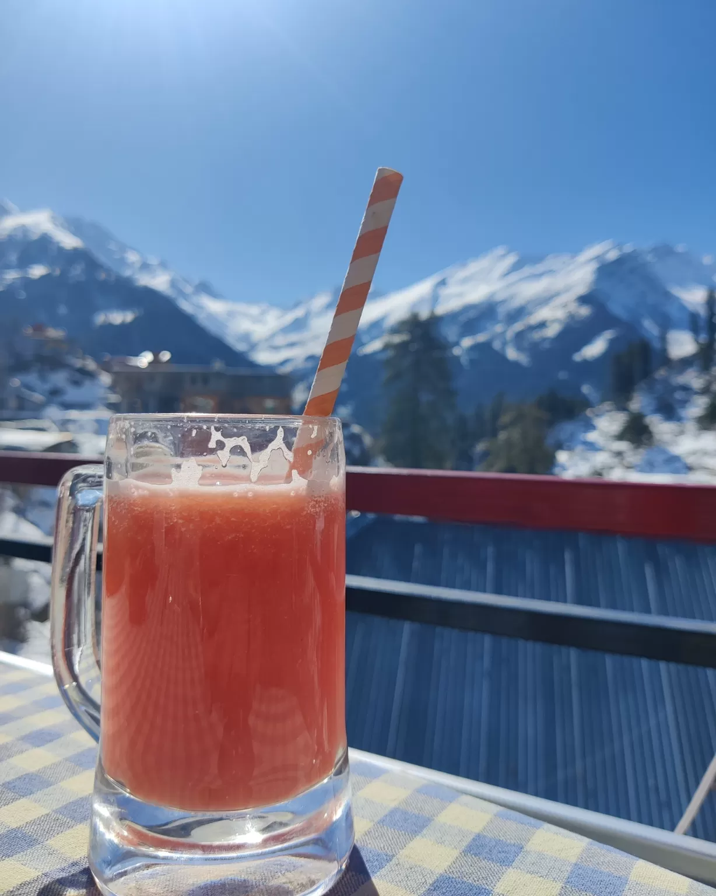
- the striped paper straw at <354, 292> width (real): 0.9cm
- the mug handle len: 9.3cm
- depth of the mug handle: 28.6cm
- the glass rim longest dimension: 6.8cm
